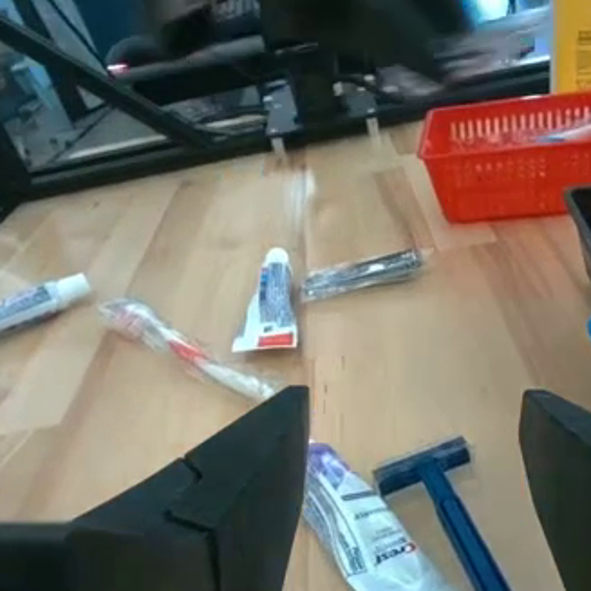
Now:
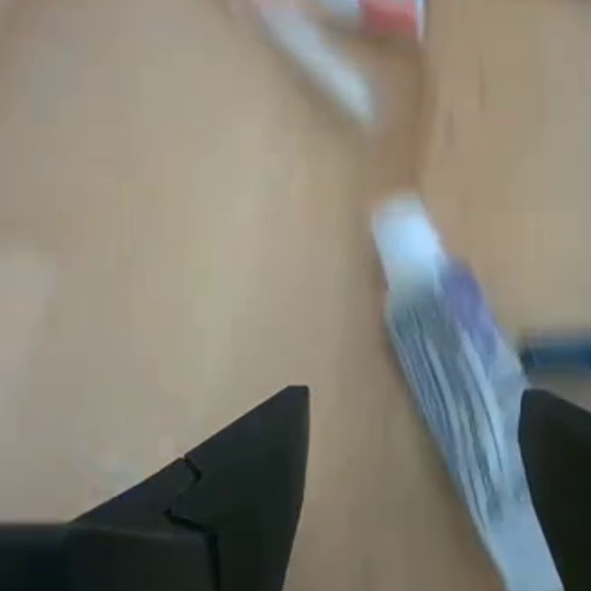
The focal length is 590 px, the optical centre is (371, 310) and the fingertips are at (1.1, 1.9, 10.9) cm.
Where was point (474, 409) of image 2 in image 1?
[336, 516]
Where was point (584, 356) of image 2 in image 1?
[417, 472]
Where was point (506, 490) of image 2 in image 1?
[363, 555]
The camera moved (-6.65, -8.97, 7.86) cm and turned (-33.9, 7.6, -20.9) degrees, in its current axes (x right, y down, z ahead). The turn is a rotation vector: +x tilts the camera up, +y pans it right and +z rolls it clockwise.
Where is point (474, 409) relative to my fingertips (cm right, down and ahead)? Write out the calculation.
In image 1: (336, 516)
Lens distortion: small
With the camera's turn undone = (336, 516) rotated by (33.9, -7.6, 20.9) degrees = (250, 122)
Parallax in y = 122 - 409 = -287 px
Pixels from centre = 122 - 310 = -188 px
Depth = (focal length * move down - pixels from centre * move ahead) / parallax = (590 * (-8.97) - (-188) * 7.86) / (-287) = (-5292.3 - (-1477.68)) / (-287) = -3814.62 / (-287) = 13.3 cm
Right of the camera = (x - centre x) * depth / focal length = (474 - 371) * 13.3 / 590 = 2.3 cm
Down from the camera = (y - centre y) * depth / focal length = (409 - 310) * 13.3 / 590 = 2.2 cm
From the fingertips = (right, down, depth) - fingertips = (2.3, 2.2, 13.3) - (1.1, 1.9, 10.9) = (1.2, 0.3, 2.4) cm
Is that point where the fingertips would close? no
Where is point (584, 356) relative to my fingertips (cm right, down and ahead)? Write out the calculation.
In image 1: (417, 472)
Lens distortion: small
With the camera's turn undone = (417, 472) rotated by (33.9, -7.6, 20.9) degrees = (342, 111)
Parallax in y = 111 - 356 = -245 px
Pixels from centre = 111 - 310 = -199 px
Depth = (focal length * move down - pixels from centre * move ahead) / parallax = (590 * (-8.97) - (-199) * 7.86) / (-245) = (-5292.3 - (-1564.14)) / (-245) = -3728.16 / (-245) = 15.2 cm
Right of the camera = (x - centre x) * depth / focal length = (584 - 371) * 15.2 / 590 = 5.5 cm
Down from the camera = (y - centre y) * depth / focal length = (356 - 310) * 15.2 / 590 = 1.2 cm
From the fingertips = (right, down, depth) - fingertips = (5.5, 1.2, 15.2) - (1.1, 1.9, 10.9) = (4.4, -0.7, 4.3) cm
Is that point where the fingertips would close? no
